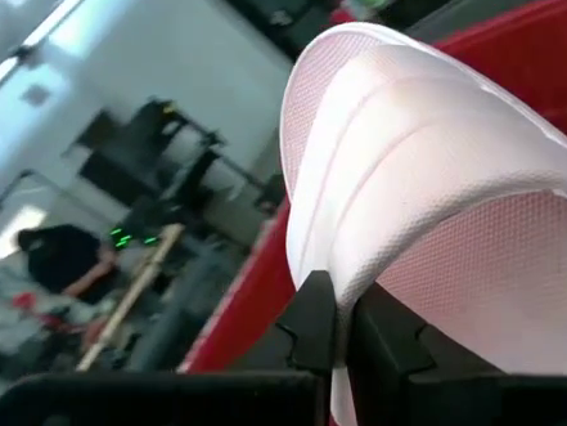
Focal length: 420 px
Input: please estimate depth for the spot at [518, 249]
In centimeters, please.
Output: 12.6
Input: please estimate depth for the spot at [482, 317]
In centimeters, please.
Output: 13.6
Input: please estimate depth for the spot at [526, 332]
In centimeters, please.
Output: 12.8
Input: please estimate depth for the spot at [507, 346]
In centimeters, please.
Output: 13.2
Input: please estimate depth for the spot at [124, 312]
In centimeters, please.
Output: 287.0
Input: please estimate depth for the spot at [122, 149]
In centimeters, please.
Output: 306.8
